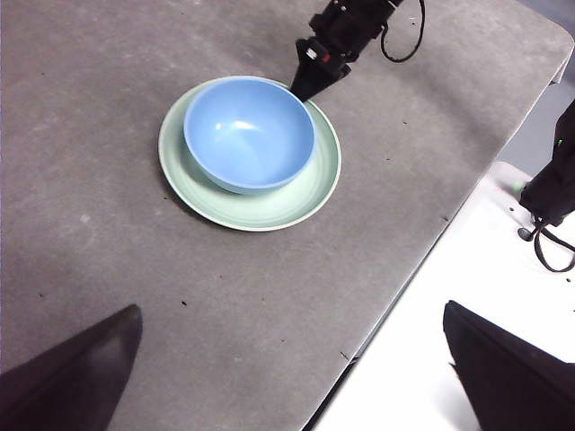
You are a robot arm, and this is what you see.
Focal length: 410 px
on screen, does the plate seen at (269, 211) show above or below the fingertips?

Above.

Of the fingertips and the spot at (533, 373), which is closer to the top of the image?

The fingertips.

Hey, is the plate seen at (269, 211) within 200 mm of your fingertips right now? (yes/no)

no

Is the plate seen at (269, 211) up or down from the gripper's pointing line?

Down.

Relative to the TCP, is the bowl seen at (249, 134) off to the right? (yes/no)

no

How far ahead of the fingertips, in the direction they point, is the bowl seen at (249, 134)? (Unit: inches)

Roughly 15.9 in.

